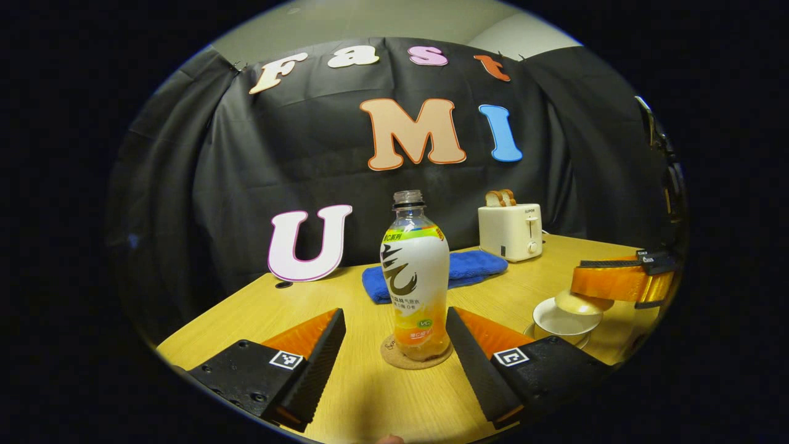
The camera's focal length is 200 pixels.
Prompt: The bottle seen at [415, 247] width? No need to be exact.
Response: 5cm, roughly.

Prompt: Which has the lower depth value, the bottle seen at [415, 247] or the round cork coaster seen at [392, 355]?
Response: The closer one is the bottle.

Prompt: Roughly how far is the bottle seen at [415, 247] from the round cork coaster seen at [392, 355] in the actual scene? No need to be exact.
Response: That's roughly 16cm.

